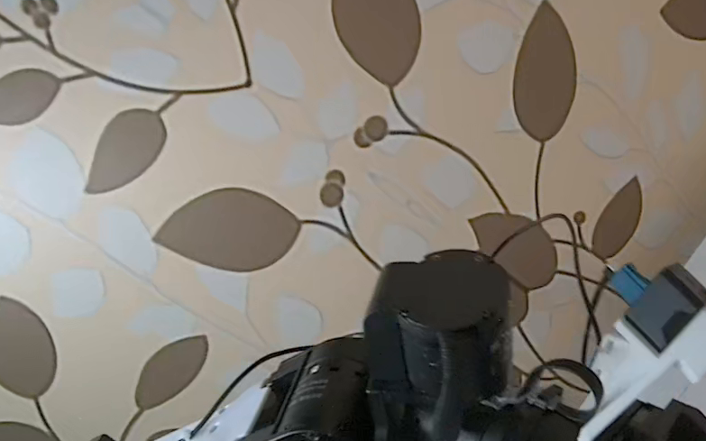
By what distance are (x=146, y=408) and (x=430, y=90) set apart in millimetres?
542

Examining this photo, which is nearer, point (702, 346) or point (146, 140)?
point (702, 346)

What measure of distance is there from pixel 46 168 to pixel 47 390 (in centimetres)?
26.8

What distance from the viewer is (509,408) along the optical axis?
0.33 m

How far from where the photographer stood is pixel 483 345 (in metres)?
0.31

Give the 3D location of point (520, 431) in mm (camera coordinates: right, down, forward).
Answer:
(92, 108, 313)

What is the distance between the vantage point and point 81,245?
848 mm

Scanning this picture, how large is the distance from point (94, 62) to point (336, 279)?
0.35m

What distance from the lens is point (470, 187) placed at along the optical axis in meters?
0.80

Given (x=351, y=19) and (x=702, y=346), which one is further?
(x=351, y=19)

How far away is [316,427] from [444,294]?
0.329 feet

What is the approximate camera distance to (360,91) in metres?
0.79

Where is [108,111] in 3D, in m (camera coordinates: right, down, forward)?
(-0.257, -0.110, 0.811)

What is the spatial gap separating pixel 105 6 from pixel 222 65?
124mm

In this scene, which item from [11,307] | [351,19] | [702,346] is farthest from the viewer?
[11,307]

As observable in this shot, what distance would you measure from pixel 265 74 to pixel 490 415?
0.56 meters

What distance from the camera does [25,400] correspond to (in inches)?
35.44

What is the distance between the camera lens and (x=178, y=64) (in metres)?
0.79

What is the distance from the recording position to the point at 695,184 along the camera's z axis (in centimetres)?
77.6

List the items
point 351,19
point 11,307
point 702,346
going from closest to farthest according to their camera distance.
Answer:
point 702,346
point 351,19
point 11,307

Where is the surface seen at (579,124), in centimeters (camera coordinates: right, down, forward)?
(30.3, -12.1, 77.2)

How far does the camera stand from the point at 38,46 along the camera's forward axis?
0.80 metres
